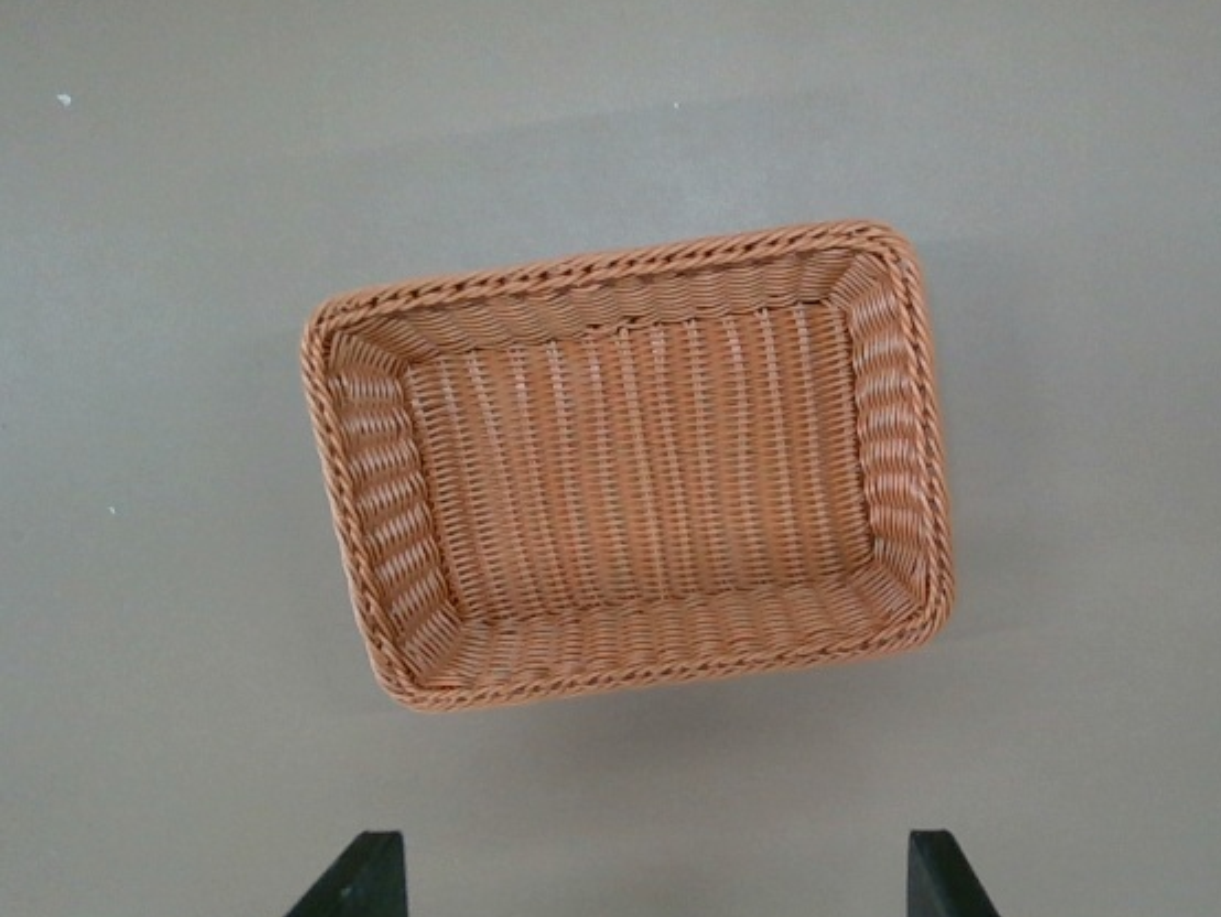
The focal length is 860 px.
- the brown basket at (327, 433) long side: 341 mm
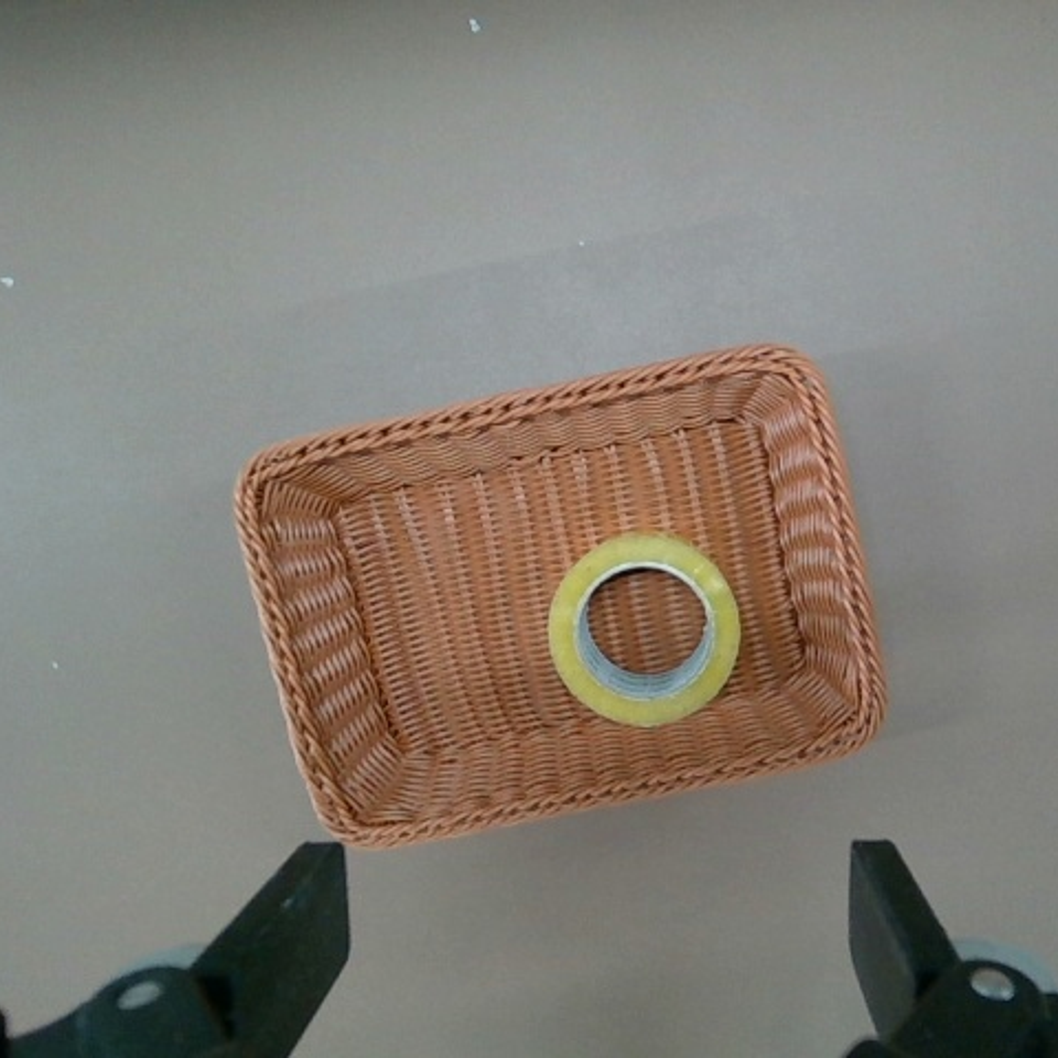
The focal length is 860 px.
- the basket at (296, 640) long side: 340 mm
